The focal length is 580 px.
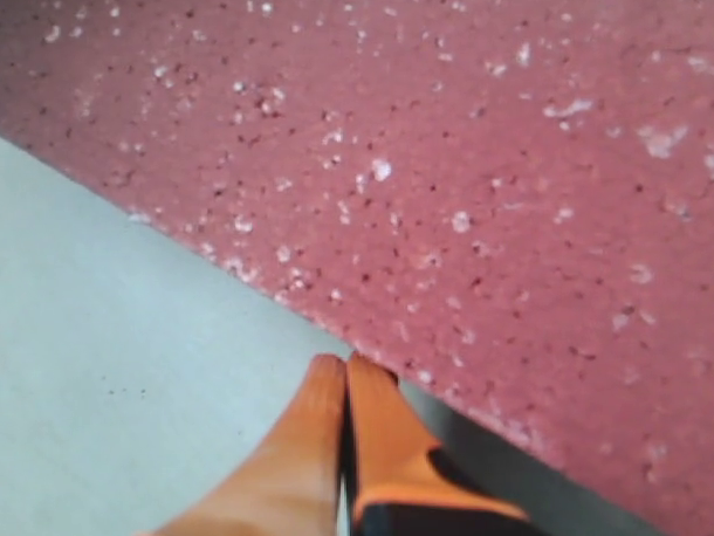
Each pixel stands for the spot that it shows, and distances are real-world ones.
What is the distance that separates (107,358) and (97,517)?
4.6 centimetres

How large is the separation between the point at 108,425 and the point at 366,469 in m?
0.126

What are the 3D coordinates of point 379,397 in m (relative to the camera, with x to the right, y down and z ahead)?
(0.004, 0.021, 0.097)

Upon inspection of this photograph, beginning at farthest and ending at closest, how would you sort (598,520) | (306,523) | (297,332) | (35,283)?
(35,283)
(297,332)
(598,520)
(306,523)

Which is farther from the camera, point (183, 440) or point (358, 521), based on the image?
point (183, 440)

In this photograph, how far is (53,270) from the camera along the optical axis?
0.613 ft

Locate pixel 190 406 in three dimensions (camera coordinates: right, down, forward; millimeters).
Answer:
(-48, 40, 169)

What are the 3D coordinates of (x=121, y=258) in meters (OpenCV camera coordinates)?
(-0.073, -0.003, 0.180)

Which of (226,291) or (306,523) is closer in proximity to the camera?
(306,523)

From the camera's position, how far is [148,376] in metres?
0.174

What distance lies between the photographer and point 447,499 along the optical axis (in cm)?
7.0

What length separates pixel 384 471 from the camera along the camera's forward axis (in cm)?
7.6

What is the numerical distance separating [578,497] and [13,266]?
182 millimetres

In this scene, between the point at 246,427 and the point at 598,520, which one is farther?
the point at 246,427

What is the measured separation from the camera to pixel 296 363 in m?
0.161

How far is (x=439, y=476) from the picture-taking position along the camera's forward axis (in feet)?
0.248

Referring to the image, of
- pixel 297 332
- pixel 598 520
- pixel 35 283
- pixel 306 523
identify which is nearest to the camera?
pixel 306 523

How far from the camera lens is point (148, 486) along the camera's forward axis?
17.0 cm

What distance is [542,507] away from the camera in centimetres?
14.1

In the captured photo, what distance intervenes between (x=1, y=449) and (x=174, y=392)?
0.209 ft

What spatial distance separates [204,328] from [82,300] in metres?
0.044

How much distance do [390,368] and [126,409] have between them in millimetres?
99

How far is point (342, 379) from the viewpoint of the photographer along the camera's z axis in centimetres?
10.3
